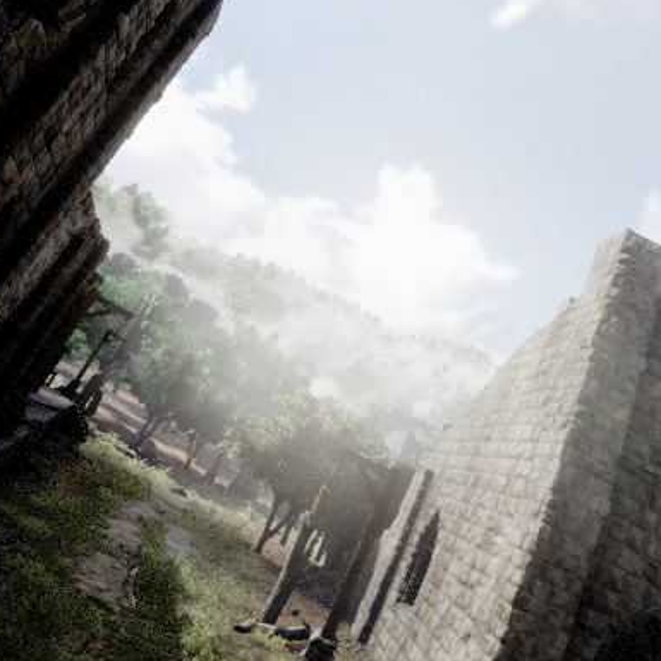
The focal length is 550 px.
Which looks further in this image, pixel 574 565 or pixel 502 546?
pixel 502 546

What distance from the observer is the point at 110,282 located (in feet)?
183

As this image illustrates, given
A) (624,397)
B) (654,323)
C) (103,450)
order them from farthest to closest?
(103,450)
(654,323)
(624,397)

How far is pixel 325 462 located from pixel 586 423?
597 inches

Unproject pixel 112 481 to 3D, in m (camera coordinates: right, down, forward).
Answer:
(-9.54, 6.55, 26.82)

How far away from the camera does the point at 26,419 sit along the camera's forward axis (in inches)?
871

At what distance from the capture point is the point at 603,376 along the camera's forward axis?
39.8 feet

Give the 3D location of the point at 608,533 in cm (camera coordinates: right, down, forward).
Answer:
(608, 434, 1192)

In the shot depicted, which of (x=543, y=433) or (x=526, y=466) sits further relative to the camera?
(x=526, y=466)

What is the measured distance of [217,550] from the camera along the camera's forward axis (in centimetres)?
2350

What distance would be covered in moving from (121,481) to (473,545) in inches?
684

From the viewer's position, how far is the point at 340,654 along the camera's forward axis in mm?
17013

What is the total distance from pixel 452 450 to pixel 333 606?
29.1 ft

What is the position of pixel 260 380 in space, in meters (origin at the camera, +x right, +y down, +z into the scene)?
(-8.46, 5.89, 72.34)

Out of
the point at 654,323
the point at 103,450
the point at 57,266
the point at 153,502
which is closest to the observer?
the point at 654,323

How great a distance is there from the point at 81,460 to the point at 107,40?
2481 centimetres

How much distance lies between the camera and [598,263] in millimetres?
13703

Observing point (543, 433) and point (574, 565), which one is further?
point (543, 433)

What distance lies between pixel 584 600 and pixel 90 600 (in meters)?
9.94

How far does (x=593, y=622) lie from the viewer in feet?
37.9

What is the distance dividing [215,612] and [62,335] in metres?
9.10

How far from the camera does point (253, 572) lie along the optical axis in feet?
71.8

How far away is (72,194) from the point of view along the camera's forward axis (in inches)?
521
